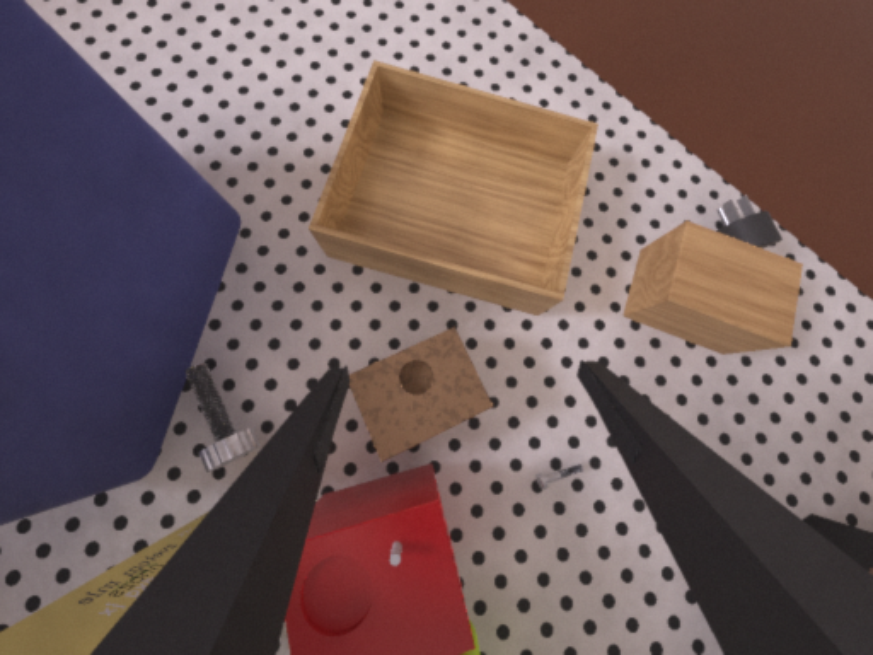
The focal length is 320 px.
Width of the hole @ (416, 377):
0.7 in
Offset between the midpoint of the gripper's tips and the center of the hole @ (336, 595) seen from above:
3.9 in
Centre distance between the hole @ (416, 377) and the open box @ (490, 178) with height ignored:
5.2 in
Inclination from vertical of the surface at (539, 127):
0°
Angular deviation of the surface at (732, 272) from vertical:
90°
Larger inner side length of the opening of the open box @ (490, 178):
5.9 in
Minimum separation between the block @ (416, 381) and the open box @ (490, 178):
1.4 in
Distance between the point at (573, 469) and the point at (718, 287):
5.7 in
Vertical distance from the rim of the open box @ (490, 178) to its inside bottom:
1.5 in
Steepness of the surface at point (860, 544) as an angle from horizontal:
90°
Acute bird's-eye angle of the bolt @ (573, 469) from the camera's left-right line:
17°
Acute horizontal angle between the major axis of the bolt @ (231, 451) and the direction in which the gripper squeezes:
63°
